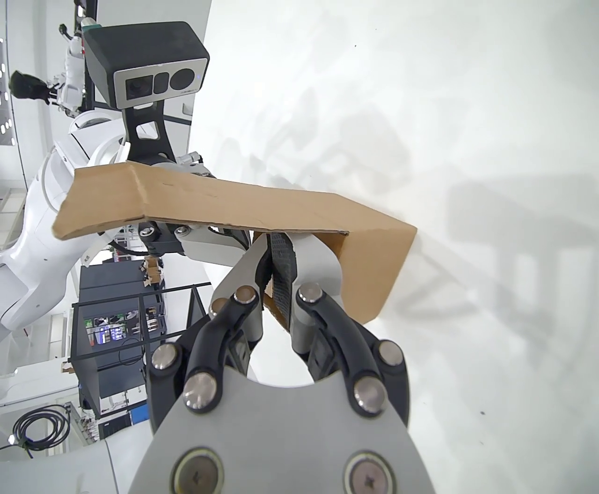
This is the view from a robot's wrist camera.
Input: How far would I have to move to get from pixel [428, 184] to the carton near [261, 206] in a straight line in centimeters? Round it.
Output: Approximately 11 cm
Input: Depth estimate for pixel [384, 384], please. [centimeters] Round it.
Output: Approximately 6 cm
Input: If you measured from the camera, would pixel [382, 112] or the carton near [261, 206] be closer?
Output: The carton near [261, 206]
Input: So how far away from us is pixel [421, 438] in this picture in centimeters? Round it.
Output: Approximately 16 cm
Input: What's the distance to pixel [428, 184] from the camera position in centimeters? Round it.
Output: Approximately 15 cm
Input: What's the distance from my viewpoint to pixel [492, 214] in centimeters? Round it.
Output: Approximately 12 cm
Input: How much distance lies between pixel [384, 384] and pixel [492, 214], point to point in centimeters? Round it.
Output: Approximately 12 cm
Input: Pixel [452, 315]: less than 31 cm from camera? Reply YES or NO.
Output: YES
